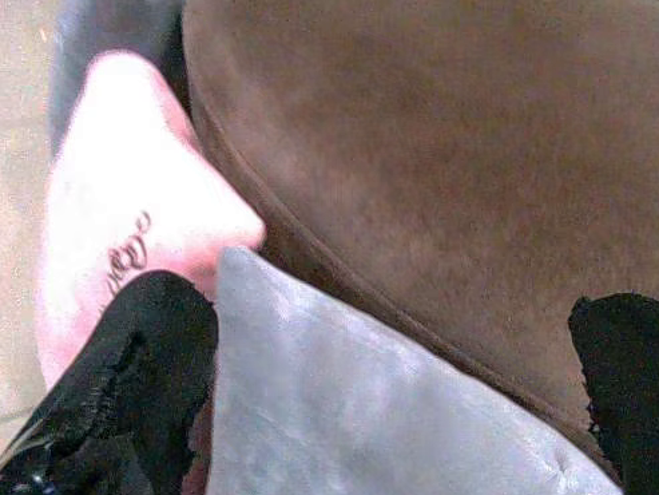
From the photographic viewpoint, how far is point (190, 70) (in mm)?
419

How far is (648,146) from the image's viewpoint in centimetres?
30.6

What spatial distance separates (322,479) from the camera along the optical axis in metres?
0.234

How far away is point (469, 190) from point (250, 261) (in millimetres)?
116

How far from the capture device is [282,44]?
1.220 feet

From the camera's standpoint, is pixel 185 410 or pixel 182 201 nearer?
pixel 185 410

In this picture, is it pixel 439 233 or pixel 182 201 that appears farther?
pixel 182 201

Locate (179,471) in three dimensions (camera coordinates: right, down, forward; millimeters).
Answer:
(-20, 30, 73)

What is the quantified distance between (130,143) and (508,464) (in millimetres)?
310

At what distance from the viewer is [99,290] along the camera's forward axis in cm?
33.8

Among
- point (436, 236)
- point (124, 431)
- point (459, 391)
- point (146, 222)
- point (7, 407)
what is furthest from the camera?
point (7, 407)

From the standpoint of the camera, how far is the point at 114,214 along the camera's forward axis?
0.343 metres

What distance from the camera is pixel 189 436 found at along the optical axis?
7.6 centimetres

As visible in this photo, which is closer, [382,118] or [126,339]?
[126,339]

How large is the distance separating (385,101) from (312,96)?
1.80 inches

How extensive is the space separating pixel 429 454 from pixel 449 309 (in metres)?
0.068

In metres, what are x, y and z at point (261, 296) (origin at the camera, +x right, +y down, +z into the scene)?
(-0.031, 0.022, 0.246)

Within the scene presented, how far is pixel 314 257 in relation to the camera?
291 millimetres

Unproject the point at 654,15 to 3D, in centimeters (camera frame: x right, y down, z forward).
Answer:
(28.8, -20.6, 47.1)

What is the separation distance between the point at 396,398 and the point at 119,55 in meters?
0.380

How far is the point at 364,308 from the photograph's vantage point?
0.905 feet

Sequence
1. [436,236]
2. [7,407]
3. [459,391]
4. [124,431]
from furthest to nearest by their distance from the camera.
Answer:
[7,407] > [436,236] > [459,391] > [124,431]

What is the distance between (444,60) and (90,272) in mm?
262
